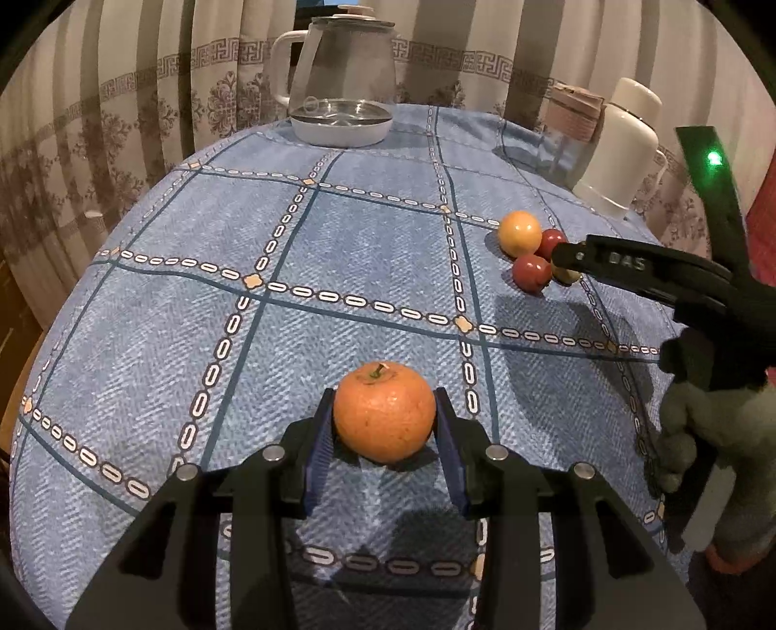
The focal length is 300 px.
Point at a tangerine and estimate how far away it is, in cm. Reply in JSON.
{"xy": [384, 412], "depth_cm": 9.4}
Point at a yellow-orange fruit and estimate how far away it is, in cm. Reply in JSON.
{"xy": [520, 233], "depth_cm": 20.7}
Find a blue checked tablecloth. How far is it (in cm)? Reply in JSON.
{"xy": [291, 291], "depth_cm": 16.7}
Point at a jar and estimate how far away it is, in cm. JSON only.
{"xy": [573, 126], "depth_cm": 30.8}
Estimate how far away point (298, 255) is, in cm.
18.7
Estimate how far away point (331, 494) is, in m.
0.101
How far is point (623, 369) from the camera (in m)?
0.166
